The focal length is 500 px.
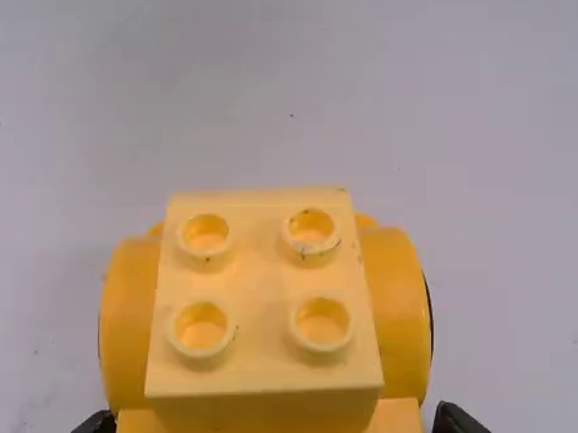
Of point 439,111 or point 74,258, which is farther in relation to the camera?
point 439,111

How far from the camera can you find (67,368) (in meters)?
0.107

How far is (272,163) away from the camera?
5.77 inches

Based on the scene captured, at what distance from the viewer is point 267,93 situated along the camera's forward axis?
0.165m

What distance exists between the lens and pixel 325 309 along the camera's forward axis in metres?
0.072

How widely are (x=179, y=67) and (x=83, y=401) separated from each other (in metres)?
0.112

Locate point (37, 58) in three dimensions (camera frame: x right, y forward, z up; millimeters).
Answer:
(-85, 171, 54)

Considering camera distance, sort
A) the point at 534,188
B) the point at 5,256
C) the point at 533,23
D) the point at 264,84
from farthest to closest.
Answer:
the point at 533,23 → the point at 264,84 → the point at 534,188 → the point at 5,256

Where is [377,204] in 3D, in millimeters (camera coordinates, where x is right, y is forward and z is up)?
(24, 139, 3)

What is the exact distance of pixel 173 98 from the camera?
0.530 feet

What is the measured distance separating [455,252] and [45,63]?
144 mm

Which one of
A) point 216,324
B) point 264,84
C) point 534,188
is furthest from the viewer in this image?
point 264,84

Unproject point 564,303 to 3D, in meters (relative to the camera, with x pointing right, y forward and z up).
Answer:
(0.067, 0.123, -0.021)

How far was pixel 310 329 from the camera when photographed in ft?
0.236

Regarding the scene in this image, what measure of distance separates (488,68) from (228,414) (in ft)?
0.504

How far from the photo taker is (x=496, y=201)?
14.2 centimetres

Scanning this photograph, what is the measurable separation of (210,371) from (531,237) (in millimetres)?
102

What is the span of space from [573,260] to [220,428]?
10.4cm

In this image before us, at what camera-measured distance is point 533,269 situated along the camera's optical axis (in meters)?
0.129

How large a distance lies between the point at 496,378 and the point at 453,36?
128 millimetres

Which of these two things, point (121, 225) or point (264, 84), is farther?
point (264, 84)

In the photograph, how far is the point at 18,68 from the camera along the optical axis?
16.8cm

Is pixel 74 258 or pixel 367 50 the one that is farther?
pixel 367 50
